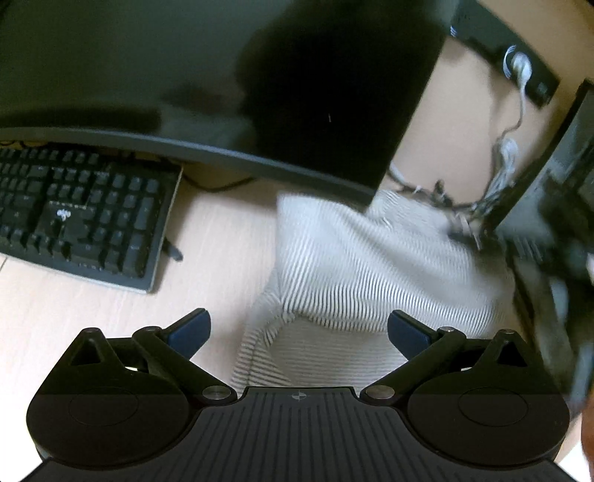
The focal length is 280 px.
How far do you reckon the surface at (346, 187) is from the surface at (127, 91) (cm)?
Estimated: 21.3 cm.
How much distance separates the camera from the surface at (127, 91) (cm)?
Roughly 17.2 cm from the viewpoint.
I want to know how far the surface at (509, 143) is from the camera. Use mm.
I'd estimate 377 mm.
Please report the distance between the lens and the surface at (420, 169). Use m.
Close to 0.465 m.
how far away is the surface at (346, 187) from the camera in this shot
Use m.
It's about 0.242 m away.
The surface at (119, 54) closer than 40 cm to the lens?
Yes.
